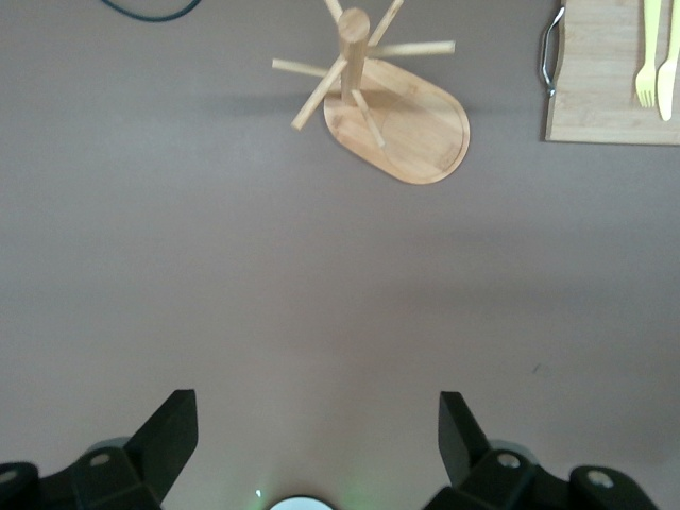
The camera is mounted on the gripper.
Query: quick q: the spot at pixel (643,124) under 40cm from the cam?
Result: Nope.
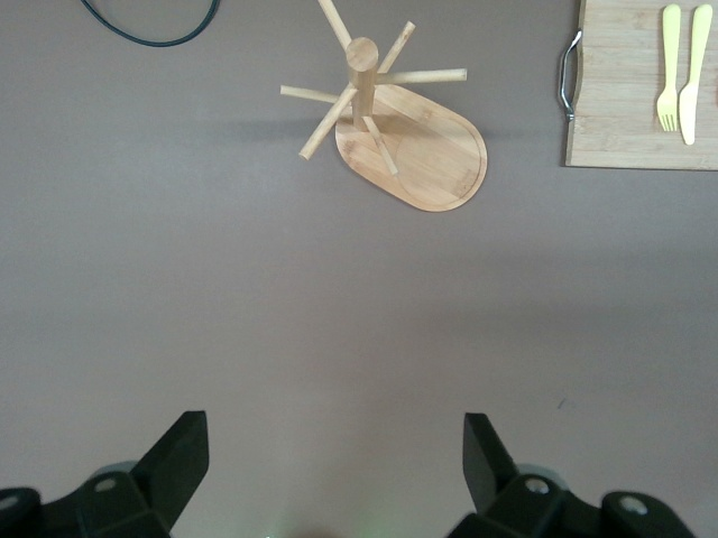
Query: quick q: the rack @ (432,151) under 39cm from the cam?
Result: Nope.
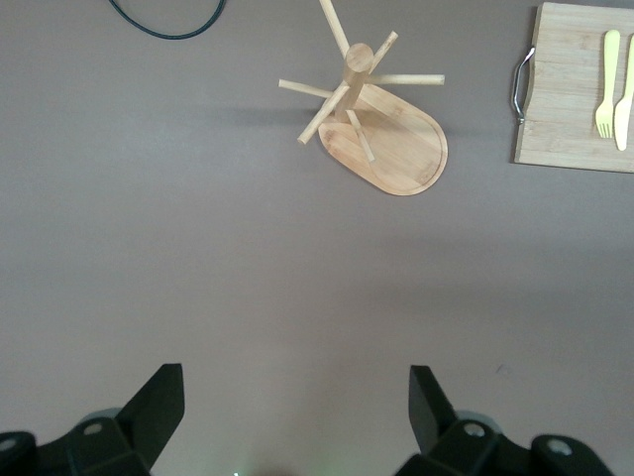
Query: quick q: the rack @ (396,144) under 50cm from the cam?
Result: Nope.
